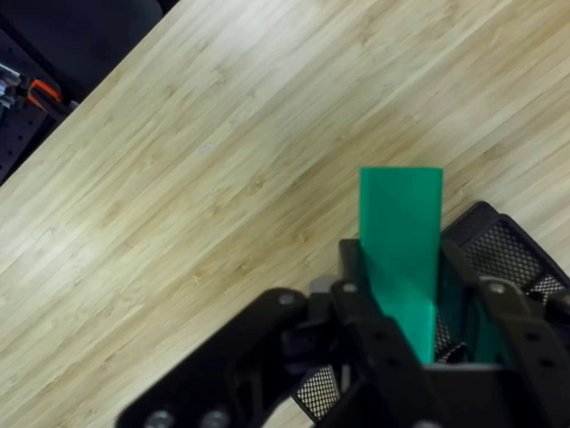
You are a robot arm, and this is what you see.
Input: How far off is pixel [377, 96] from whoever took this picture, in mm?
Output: 265
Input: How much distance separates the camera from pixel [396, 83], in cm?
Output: 26.1
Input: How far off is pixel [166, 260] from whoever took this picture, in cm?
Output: 31.8
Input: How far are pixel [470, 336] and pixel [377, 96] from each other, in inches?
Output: 6.9
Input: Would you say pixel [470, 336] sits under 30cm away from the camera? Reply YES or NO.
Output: YES
